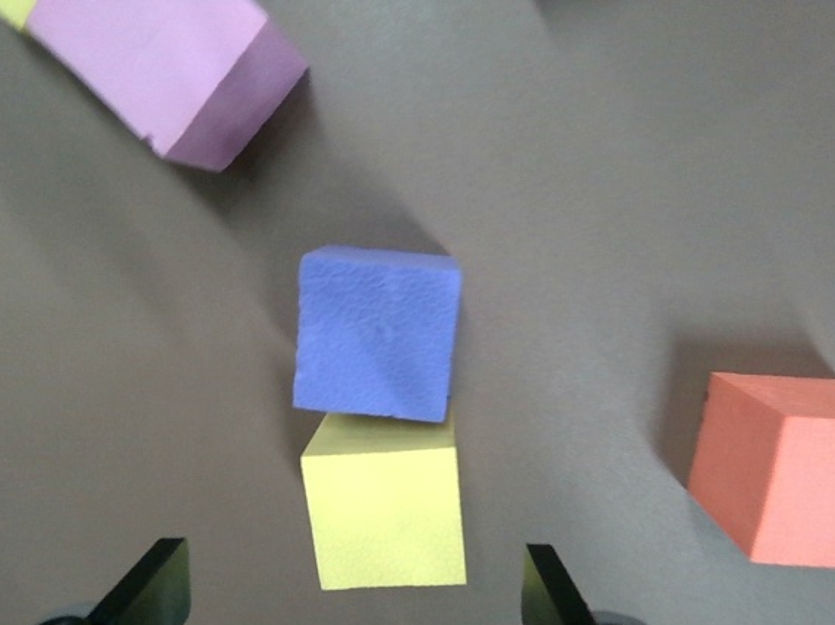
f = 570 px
Which one, the pink block at [774, 474] or the yellow block at [380, 476], is not the leftmost of the two?
Options: the yellow block | the pink block
the pink block
If the pink block at [774, 474] got shoved toward the purple-blue matte foam cube at [377, 332], would it move to the right from the camera's view?
Options: yes | no
no
